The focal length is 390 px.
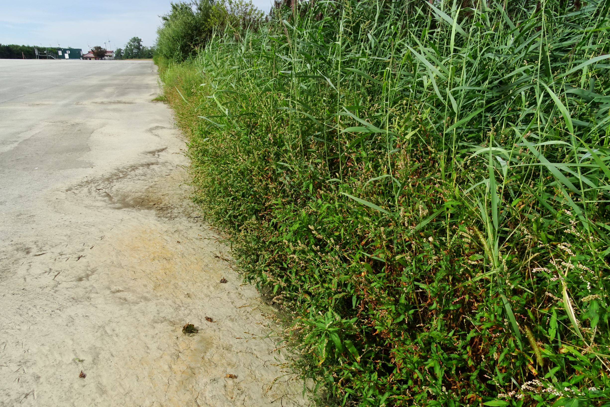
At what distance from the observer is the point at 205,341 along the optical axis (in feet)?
7.45

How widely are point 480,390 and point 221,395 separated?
1203 mm

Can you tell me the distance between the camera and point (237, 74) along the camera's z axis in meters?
4.34

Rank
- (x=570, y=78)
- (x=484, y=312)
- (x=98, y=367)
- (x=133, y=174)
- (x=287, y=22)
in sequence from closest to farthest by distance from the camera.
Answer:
(x=484, y=312)
(x=98, y=367)
(x=570, y=78)
(x=287, y=22)
(x=133, y=174)

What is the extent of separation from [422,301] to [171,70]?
1300 centimetres

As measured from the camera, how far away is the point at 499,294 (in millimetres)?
1646

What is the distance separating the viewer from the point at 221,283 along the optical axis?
9.33 ft

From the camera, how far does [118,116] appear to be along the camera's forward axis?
823cm

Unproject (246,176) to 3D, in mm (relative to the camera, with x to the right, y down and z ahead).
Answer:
(-470, -215, 3129)

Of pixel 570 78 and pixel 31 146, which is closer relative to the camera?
pixel 570 78

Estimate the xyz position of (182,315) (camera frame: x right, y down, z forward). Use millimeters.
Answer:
(-775, 706, 2467)

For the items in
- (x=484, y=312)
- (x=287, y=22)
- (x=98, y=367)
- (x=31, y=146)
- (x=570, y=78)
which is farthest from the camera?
(x=31, y=146)

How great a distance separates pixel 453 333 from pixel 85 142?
6014 mm

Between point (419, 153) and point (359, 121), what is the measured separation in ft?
1.38

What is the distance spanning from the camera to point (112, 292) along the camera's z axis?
8.55ft

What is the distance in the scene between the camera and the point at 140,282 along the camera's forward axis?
2.73 metres

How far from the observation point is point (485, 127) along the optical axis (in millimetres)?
2314

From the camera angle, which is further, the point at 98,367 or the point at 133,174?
the point at 133,174

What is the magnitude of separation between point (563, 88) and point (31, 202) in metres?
4.47

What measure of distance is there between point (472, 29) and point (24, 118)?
802 cm

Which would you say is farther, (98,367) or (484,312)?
(98,367)

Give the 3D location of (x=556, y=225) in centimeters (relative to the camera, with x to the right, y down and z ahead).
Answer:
(110, 10, 171)

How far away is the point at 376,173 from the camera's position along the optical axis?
2463 millimetres
